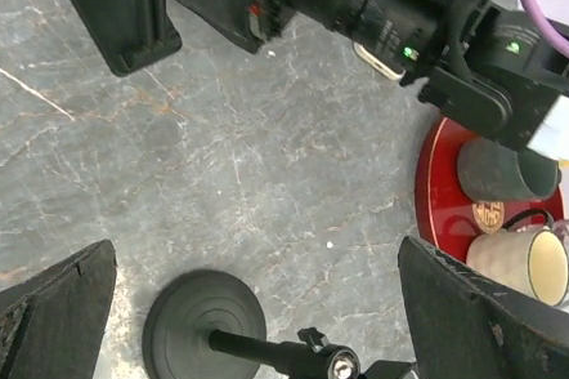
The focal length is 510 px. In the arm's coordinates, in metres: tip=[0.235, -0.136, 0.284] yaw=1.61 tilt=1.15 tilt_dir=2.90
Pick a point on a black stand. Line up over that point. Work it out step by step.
Black stand: pixel (205, 330)
Spot straight below the gripper: (66, 267)
Offset right in the image ≈ 0.108 m
Offset up in the image ≈ -0.050 m
Image right, in the arm's axes = (cos(yaw), sin(yaw)) = (cos(1.61), sin(1.61)) = (-0.039, 0.999)
Image up, in the arm's axes = (-sin(yaw), cos(yaw)) = (-0.999, -0.039)
Move = offset right × image right + offset up × image up = 0.108 × (-0.039, 0.999) + (-0.050) × (-0.999, -0.039) = (0.046, 0.110) m
Target = tip + move = (0.235, -0.136) + (0.046, 0.110) = (0.281, -0.026) m
Distance to move = √(0.046² + 0.110²) = 0.119 m
Already lined up (within 0.02 m)? 0.119 ≥ 0.02, so no
